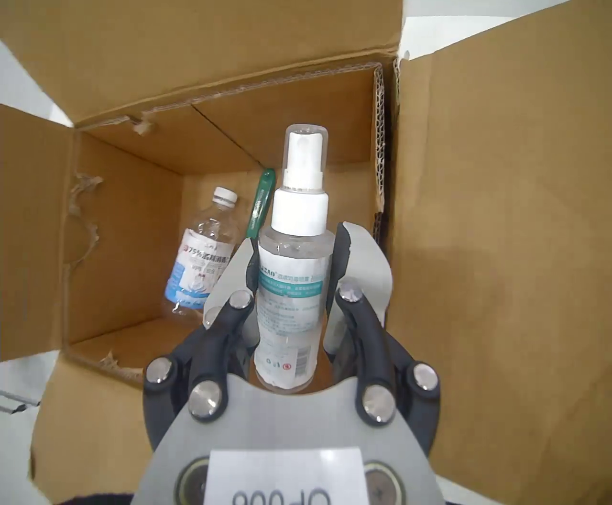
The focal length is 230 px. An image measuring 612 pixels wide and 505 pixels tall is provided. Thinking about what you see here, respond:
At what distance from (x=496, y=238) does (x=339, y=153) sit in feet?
0.637

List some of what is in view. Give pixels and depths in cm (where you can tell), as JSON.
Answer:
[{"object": "blue-and-white label", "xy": [193, 270], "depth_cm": 27.3}, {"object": "clear cylindrical spray bottle", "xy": [291, 286]}]

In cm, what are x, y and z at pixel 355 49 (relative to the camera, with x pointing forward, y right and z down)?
(13.1, 3.4, -11.3)

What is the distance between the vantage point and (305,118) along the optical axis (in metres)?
0.197

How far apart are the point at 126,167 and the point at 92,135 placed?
0.046 m

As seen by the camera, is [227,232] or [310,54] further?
[227,232]

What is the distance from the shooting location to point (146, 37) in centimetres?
14.2

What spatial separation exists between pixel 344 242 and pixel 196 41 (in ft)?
0.512

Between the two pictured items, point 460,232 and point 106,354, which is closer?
point 460,232

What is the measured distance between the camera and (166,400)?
6.1 cm

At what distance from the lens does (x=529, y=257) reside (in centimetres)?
9.3

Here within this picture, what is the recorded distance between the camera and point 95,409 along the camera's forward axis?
0.173 meters

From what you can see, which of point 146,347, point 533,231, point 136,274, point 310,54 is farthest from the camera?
point 136,274

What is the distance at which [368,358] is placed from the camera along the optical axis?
0.218 feet

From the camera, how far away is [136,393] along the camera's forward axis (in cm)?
17.1

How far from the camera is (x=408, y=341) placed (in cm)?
12.0

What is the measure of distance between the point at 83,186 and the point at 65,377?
0.606 ft

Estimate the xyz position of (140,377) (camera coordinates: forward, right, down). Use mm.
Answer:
(183, -132, 114)
